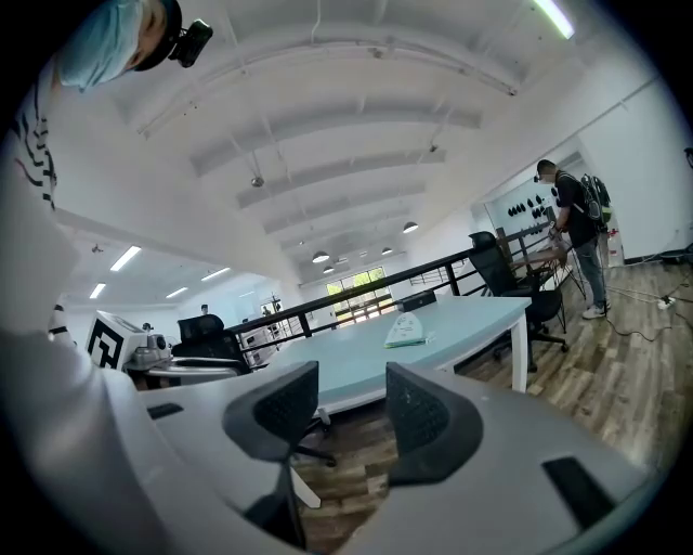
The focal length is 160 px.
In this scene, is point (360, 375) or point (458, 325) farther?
point (458, 325)

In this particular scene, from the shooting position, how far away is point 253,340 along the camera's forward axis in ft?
13.20

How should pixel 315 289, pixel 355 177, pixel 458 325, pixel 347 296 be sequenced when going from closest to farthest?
pixel 458 325 → pixel 347 296 → pixel 355 177 → pixel 315 289

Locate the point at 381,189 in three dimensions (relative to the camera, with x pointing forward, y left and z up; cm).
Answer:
(451.9, -100.6, 276.5)

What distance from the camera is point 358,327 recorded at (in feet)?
3.50

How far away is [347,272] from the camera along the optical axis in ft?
22.38

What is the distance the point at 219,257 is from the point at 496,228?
25.535 ft

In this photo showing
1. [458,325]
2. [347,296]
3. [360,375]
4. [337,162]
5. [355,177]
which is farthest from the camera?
[355,177]

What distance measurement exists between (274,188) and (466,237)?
548.5 cm

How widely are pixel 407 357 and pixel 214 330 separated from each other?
125.3cm

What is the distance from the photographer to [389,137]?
278.8 cm

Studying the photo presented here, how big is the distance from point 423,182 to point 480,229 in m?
2.30

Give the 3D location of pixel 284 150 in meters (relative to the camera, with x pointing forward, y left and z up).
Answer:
(2.442, 1.183, 2.413)

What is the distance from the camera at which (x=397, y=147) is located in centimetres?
315.2

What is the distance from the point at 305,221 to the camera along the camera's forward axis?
4714mm

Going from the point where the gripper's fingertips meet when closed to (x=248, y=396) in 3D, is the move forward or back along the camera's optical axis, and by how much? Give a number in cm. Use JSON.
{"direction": "back", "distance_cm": 6.1}

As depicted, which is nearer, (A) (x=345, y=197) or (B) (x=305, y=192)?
(B) (x=305, y=192)

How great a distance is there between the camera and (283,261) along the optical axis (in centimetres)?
584.0

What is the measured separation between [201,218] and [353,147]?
3.53 m

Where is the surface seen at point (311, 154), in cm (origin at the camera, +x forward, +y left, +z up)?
(280.8, 75.2, 256.8)

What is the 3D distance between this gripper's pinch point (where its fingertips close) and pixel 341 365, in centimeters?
54.0

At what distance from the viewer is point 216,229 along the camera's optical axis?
3090mm

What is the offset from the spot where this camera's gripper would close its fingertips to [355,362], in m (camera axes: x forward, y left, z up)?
(0.463, -0.034, -0.250)

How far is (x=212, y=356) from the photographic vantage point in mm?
890

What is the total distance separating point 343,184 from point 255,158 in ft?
7.68

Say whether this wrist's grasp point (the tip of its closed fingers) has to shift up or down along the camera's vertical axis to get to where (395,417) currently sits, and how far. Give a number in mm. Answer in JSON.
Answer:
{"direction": "down", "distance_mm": 34}
